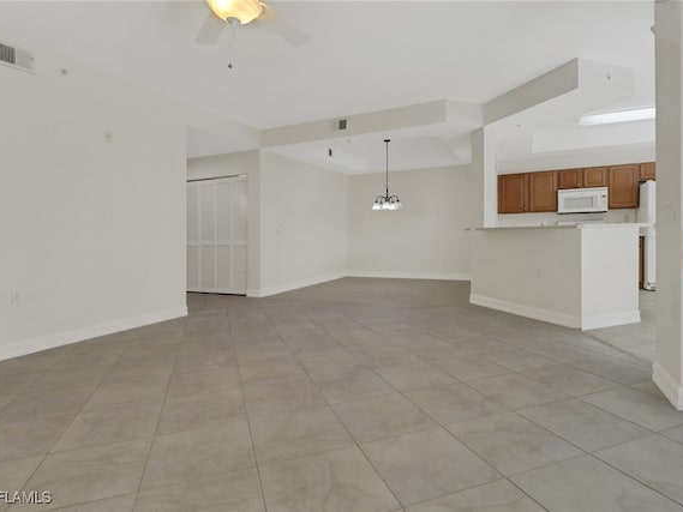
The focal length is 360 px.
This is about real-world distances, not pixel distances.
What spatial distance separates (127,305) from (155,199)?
131 cm

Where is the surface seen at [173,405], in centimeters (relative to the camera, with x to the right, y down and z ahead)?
(-102, 91, 224)

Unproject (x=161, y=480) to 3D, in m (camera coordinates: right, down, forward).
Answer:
(-0.75, 0.93, 1.54)

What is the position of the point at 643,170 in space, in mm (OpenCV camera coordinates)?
(5611, -1581, 6551)

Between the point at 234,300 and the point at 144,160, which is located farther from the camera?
the point at 234,300

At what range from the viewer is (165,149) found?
468 centimetres

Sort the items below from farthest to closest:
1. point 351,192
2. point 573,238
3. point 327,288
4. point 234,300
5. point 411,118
point 351,192, point 327,288, point 234,300, point 411,118, point 573,238

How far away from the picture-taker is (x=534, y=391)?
2.33m

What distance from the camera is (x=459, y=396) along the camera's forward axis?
2280mm

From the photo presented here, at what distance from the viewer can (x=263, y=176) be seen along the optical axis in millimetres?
6403

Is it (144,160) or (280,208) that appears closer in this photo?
(144,160)

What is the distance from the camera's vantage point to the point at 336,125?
565cm

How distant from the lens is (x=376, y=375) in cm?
266

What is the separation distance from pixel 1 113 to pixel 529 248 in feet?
18.3

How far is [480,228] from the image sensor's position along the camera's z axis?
5.07 meters

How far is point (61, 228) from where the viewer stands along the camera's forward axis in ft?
12.0

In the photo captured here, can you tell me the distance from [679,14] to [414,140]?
4.84 meters

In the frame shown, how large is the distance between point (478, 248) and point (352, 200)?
4.63 meters

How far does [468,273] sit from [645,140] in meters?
4.05

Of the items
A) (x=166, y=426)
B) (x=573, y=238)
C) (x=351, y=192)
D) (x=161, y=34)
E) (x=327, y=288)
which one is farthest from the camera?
(x=351, y=192)

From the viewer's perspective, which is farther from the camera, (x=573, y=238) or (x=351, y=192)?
(x=351, y=192)

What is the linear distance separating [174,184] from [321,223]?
390 cm

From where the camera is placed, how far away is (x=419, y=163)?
8374 millimetres
